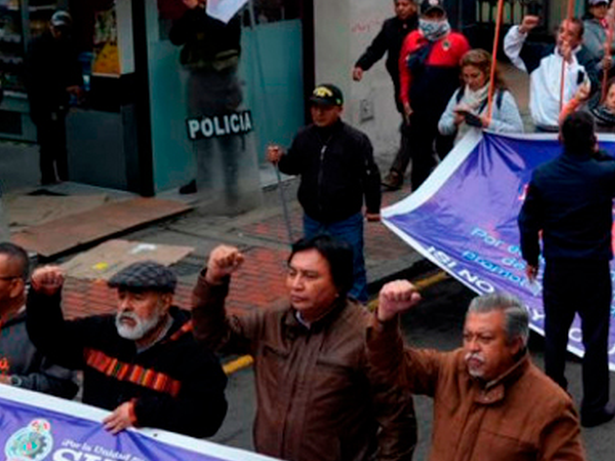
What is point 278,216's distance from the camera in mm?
14516

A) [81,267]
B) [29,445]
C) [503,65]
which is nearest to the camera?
[29,445]

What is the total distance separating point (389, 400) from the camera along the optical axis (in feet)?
19.0

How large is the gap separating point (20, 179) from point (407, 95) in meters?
3.91

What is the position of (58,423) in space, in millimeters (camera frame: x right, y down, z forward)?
(-931, 720, 5874)

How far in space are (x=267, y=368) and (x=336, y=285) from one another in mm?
457

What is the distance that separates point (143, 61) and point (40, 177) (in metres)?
1.68

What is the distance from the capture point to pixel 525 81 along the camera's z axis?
69.1 feet

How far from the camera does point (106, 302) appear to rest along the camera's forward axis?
38.6ft

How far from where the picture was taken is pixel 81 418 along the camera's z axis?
586 centimetres

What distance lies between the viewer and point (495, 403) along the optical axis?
536cm

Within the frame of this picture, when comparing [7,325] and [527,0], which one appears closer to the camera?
[7,325]

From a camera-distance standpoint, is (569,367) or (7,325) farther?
(569,367)

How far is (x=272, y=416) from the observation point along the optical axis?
5.94 metres

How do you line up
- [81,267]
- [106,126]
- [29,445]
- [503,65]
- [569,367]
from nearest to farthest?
1. [29,445]
2. [569,367]
3. [81,267]
4. [106,126]
5. [503,65]

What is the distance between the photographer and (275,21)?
15773 millimetres

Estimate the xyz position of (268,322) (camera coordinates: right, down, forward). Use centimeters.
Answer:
(-15, 35, 603)

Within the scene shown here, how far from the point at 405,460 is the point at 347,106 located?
10189 millimetres

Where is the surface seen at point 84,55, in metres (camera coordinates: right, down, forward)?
(-2.10, -1.64, 14.97)

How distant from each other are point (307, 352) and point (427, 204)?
5666 mm

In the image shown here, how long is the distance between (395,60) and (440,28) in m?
1.20

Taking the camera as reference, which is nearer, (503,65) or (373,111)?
(373,111)

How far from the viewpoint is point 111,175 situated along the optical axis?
15082 mm
